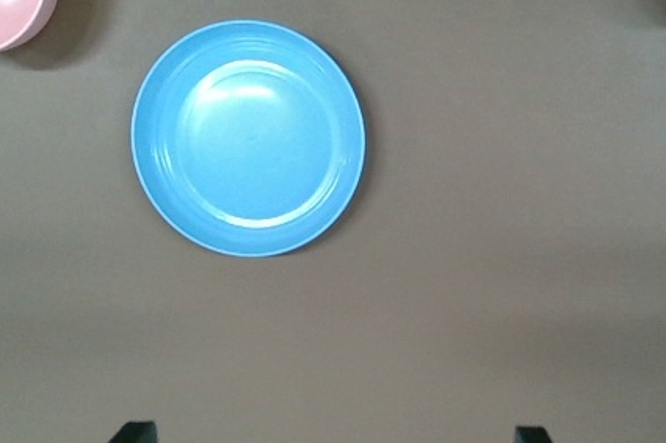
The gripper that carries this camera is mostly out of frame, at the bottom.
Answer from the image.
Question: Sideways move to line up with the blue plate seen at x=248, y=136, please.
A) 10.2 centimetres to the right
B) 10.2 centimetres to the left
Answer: B) 10.2 centimetres to the left

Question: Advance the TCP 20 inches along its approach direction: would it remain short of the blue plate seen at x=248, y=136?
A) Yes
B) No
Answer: B) No

